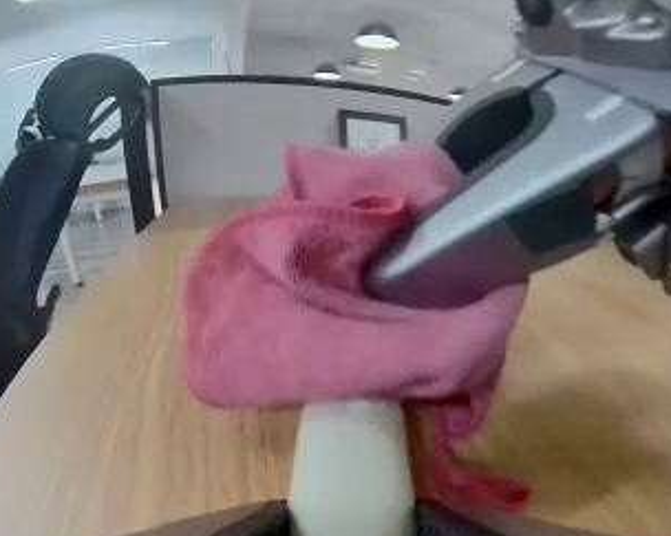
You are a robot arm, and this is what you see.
[request] Give me the range from the camera to the red cloth near [314, 314].
(a) 116 millimetres (b) 78 millimetres
[reply] a
[request] Point [89, 354]: more than 400 millimetres from the lens or not?
(a) No (b) Yes
[reply] a
[request] Is the distance from the camera to point [199, 93] greater than the distance to point [318, 501]?
(a) No (b) Yes
[reply] b
